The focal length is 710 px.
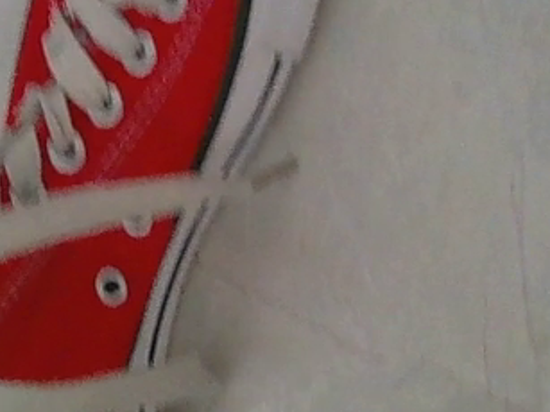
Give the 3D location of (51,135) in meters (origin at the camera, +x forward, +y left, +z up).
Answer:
(0.172, 0.056, 0.018)

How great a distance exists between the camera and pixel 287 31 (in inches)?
7.02

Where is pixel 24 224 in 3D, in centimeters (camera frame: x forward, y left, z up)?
(14.8, 5.5, -0.4)

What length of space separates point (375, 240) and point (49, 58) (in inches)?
3.79

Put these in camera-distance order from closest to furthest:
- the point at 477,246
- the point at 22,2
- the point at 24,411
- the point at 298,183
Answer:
the point at 24,411, the point at 477,246, the point at 298,183, the point at 22,2

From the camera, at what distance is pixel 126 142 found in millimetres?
173

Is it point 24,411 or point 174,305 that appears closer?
point 24,411

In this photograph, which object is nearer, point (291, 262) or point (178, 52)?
point (178, 52)

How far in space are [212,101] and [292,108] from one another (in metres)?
0.032

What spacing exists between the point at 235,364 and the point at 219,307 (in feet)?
0.056

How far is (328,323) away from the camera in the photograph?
0.189 m

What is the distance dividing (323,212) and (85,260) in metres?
0.064

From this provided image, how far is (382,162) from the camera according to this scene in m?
0.184

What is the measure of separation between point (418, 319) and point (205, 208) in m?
0.063

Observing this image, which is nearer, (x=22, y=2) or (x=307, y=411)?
(x=307, y=411)

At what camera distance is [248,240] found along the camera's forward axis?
0.662 ft

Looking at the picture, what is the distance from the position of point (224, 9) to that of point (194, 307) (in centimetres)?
8.9

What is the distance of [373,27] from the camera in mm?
186

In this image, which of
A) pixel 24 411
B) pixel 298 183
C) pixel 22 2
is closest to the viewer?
pixel 24 411

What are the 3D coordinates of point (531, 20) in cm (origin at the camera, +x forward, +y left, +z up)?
(16.8, -5.8, 4.2)

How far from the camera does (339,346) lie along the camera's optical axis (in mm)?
187

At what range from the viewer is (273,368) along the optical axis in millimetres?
196

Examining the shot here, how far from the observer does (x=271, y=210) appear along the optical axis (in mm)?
199
